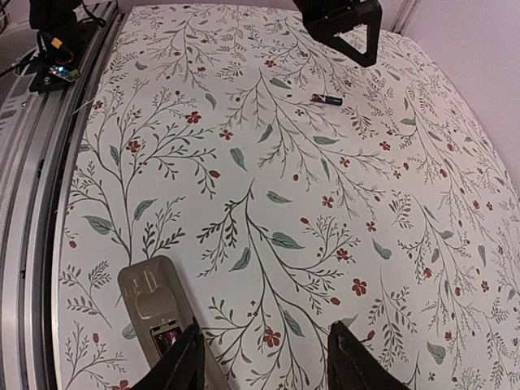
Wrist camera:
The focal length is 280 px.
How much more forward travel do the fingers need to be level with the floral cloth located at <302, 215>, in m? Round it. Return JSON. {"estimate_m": 0.17}
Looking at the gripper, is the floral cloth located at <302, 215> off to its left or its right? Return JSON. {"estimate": "right"}
